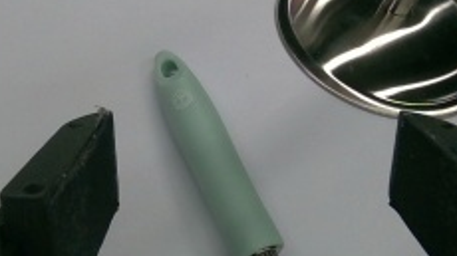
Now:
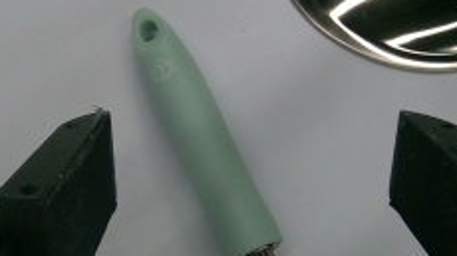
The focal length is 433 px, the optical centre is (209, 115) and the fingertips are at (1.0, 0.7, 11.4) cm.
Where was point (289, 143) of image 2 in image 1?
[287, 170]
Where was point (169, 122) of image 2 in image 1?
[185, 143]
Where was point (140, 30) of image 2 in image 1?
[161, 68]
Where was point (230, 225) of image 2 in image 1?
[235, 229]
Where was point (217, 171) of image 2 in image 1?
[226, 183]
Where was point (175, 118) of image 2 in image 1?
[191, 139]
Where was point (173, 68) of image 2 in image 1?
[191, 99]
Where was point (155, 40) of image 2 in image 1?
[175, 76]
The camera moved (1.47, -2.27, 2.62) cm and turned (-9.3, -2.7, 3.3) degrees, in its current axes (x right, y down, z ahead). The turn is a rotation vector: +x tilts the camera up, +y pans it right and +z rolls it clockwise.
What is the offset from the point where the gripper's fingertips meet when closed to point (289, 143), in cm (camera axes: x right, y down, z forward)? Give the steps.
Match in image 1: (287, 170)
Lens distortion: small
Without the rotation = (287, 170) rotated by (9.3, 2.7, -3.3) degrees = (309, 94)
Shift in y = 94 - 143 = -49 px
Pixels from centre = 94 - 115 = -21 px
Depth = (focal length · move down - pixels from centre · move ahead) / shift = (433 · (-2.27) - (-21) · 2.62) / (-49) = (-982.91 - (-55.02)) / (-49) = -927.89 / (-49) = 18.9 cm
Right of the camera = (x - centre x) · depth / focal length = (289 - 209) · 18.9 / 433 = 3.5 cm
Down from the camera = (y - centre y) · depth / focal length = (143 - 115) · 18.9 / 433 = 1.2 cm
Offset = (right, down, depth) - fingertips = (3.5, 1.2, 18.9) - (1.0, 0.7, 11.4) = (2.5, 0.5, 7.5) cm
Between the fingers? no
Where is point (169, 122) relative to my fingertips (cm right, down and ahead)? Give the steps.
Match in image 1: (185, 143)
Lens distortion: small
Without the rotation = (185, 143) rotated by (9.3, 2.7, -3.3) degrees = (205, 73)
Shift in y = 73 - 122 = -49 px
Pixels from centre = 73 - 115 = -42 px
Depth = (focal length · move down - pixels from centre · move ahead) / shift = (433 · (-2.27) - (-42) · 2.62) / (-49) = (-982.91 - (-110.04)) / (-49) = -872.87 / (-49) = 17.8 cm
Right of the camera = (x - centre x) · depth / focal length = (169 - 209) · 17.8 / 433 = -1.6 cm
Down from the camera = (y - centre y) · depth / focal length = (122 - 115) · 17.8 / 433 = 0.3 cm
Offset = (right, down, depth) - fingertips = (-1.6, 0.3, 17.8) - (1.0, 0.7, 11.4) = (-2.6, -0.4, 6.4) cm
Between the fingers? no
